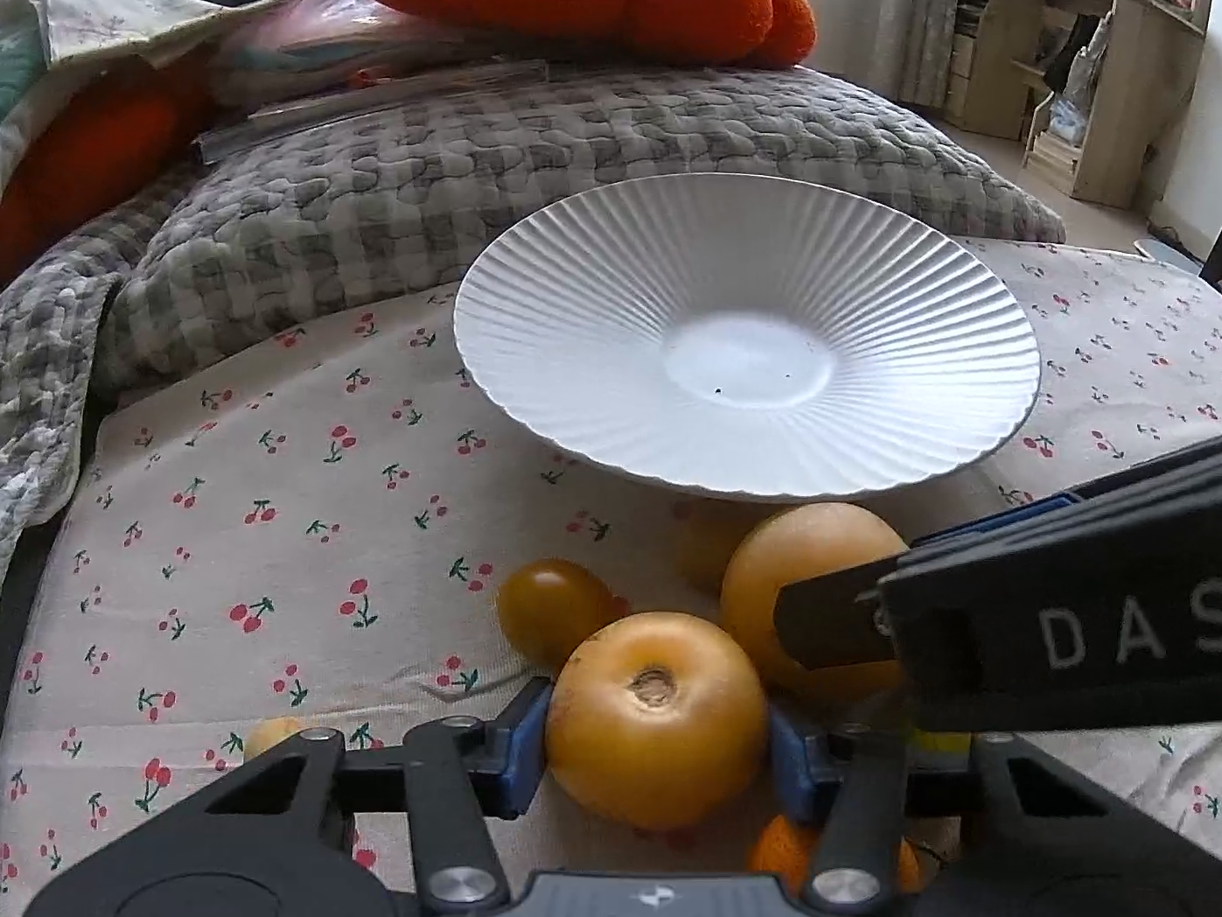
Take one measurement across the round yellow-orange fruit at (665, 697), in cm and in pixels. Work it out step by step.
Real span: about 4.5 cm
Endpoints: (630, 825), (688, 615)
Span in pixels = sqrt((688 - 630)^2 + (825 - 615)^2) = 218 px
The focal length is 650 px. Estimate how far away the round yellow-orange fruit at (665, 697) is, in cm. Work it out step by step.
Distance from the camera = focal length * real span / span in pixels = 650 * 4.5 / 218 = 13.4 cm
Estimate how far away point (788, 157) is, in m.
0.303
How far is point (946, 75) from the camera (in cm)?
164.7
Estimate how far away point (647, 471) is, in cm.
16.0
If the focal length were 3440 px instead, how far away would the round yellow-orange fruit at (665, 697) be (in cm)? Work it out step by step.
Distance from the camera = focal length * real span / span in pixels = 3440 * 4.5 / 218 = 71.0 cm
